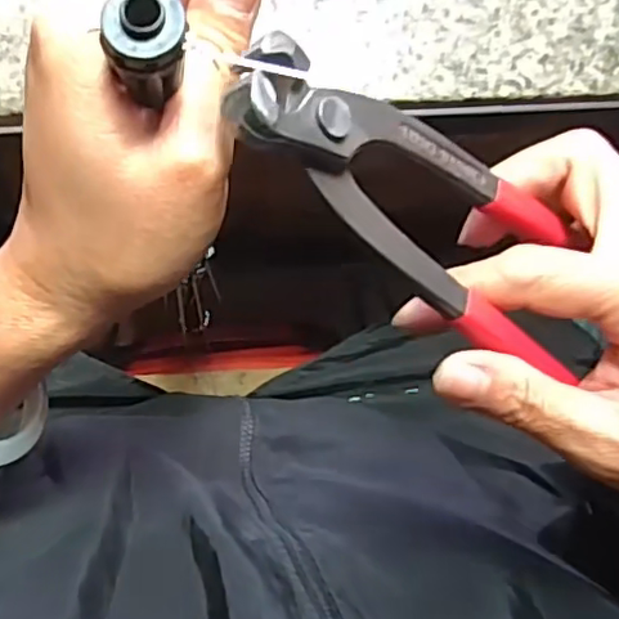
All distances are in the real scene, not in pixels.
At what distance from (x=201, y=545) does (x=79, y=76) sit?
177 millimetres

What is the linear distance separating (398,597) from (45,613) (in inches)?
5.24

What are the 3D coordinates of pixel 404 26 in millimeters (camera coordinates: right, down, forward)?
(44, -141, 375)

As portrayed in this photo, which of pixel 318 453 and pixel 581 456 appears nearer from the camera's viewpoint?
pixel 581 456

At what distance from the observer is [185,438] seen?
0.396 m

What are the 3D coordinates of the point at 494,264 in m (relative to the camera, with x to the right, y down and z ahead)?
(0.054, -0.013, 0.229)

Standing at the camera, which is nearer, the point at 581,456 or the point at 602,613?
the point at 581,456

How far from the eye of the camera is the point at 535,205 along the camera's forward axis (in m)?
0.239

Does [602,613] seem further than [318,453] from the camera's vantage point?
No

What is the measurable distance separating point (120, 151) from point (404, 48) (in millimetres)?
238

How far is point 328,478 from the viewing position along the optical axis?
1.369 feet

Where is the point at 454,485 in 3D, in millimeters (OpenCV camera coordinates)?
(81, 104, 441)

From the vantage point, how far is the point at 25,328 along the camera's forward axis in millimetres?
203

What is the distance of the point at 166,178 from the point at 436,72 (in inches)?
9.28

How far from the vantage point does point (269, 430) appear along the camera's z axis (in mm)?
435

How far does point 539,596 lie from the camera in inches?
11.36

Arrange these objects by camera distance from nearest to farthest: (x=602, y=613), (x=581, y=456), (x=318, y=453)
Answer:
(x=581, y=456) → (x=602, y=613) → (x=318, y=453)

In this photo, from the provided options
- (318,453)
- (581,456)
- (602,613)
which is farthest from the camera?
(318,453)

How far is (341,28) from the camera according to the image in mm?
369

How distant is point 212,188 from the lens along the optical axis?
0.186 m

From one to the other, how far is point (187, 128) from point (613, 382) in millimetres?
147

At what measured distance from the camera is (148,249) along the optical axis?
187 mm

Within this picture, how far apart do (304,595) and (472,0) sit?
11.52 inches
